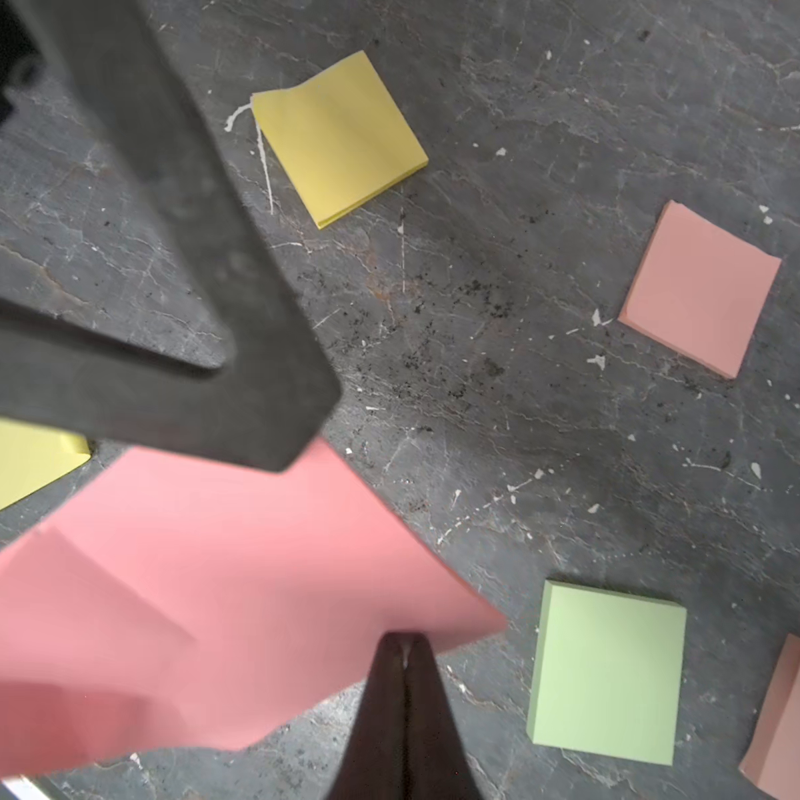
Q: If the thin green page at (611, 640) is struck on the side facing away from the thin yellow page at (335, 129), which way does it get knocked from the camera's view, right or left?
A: left
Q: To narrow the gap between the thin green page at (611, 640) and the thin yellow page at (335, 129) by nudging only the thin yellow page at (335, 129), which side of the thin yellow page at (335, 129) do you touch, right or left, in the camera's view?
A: left
